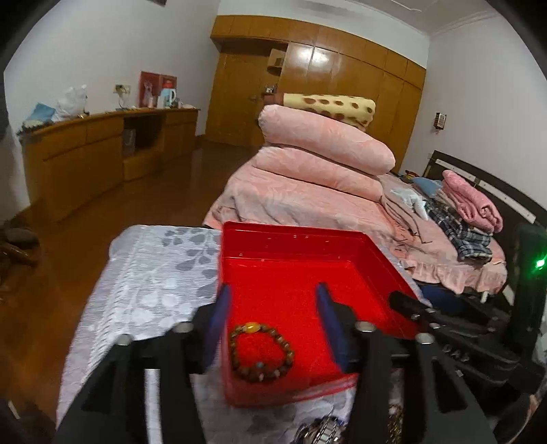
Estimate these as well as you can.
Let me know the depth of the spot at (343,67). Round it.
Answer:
2.3 metres
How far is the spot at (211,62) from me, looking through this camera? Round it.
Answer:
2.6 metres
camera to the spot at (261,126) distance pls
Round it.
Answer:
0.8 metres
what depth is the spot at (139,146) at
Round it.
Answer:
1.7 metres
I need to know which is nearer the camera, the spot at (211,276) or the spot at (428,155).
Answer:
the spot at (211,276)
